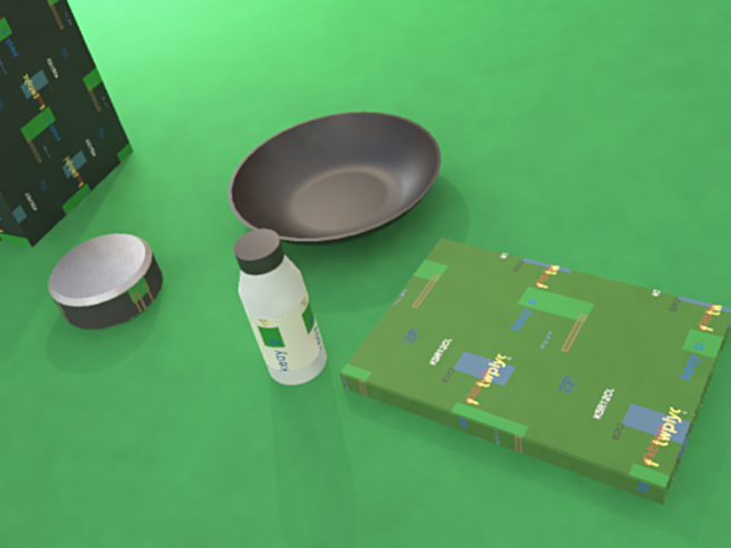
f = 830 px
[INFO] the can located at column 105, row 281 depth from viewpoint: 65.2 centimeters
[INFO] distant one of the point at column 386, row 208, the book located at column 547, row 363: the point at column 386, row 208
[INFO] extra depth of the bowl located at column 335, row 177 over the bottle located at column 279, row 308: 22.0 centimeters
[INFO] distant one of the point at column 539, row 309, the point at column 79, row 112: the point at column 79, row 112
